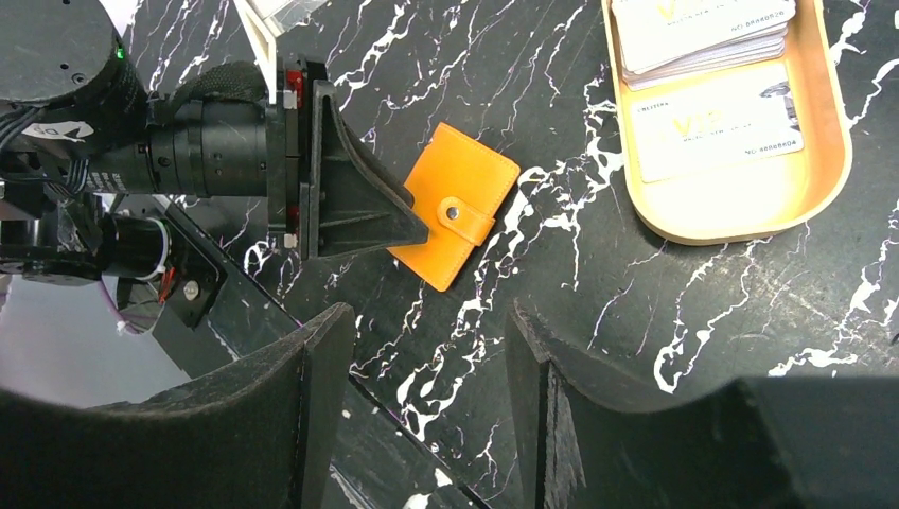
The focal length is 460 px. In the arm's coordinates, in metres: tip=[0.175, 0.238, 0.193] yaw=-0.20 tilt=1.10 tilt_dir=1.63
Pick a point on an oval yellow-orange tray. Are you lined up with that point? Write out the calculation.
Oval yellow-orange tray: pixel (732, 204)
Where the gripper would land if lowered straight down: (555, 322)
Gap right in the image ≈ 0.109 m
Gap up in the image ≈ 0.066 m
Image right, in the arm's axes = (cos(yaw), sin(yaw)) = (cos(-0.20), sin(-0.20)) = (0.980, -0.199)
Image up, in the arm's axes = (-sin(yaw), cos(yaw)) = (0.199, 0.980)
Move = gap right × image right + gap up × image up = 0.109 × (0.980, -0.199) + 0.066 × (0.199, 0.980) = (0.120, 0.043) m
Goal = tip + move = (0.175, 0.238) + (0.120, 0.043) = (0.295, 0.281) m
Length of the move = √(0.120² + 0.043²) = 0.127 m
Lined up (within 0.02 m)? 0.127 ≥ 0.02, so no
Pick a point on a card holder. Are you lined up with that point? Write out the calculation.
Card holder: pixel (463, 177)
Where the gripper would land if lowered straight down: (555, 322)
Gap right in the image ≈ -0.055 m
Gap up in the image ≈ 0.103 m
Image right, in the arm's axes = (cos(yaw), sin(yaw)) = (cos(-0.20), sin(-0.20)) = (0.980, -0.199)
Image up, in the arm's axes = (-sin(yaw), cos(yaw)) = (0.199, 0.980)
Move = gap right × image right + gap up × image up = -0.055 × (0.980, -0.199) + 0.103 × (0.199, 0.980) = (-0.033, 0.112) m
Goal = tip + move = (0.175, 0.238) + (-0.033, 0.112) = (0.142, 0.350) m
Length of the move = √((-0.033)² + 0.112²) = 0.117 m
Lined up (within 0.02 m)? 0.117 ≥ 0.02, so no
